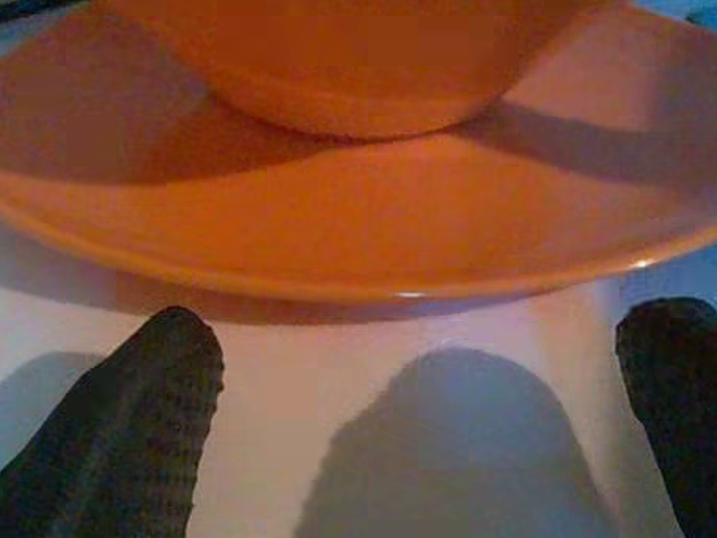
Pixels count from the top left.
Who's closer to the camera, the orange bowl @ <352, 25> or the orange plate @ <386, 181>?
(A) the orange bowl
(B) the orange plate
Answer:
(A)
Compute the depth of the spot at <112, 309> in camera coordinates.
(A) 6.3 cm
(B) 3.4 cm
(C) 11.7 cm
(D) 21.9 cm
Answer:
(C)
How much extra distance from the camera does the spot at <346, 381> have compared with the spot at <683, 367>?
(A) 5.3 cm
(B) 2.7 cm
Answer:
(B)
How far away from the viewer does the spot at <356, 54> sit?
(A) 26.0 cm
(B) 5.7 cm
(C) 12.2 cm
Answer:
(C)
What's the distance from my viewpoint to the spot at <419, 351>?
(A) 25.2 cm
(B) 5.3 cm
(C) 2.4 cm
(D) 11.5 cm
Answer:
(D)
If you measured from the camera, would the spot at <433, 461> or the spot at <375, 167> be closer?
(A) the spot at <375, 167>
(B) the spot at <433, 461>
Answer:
(B)
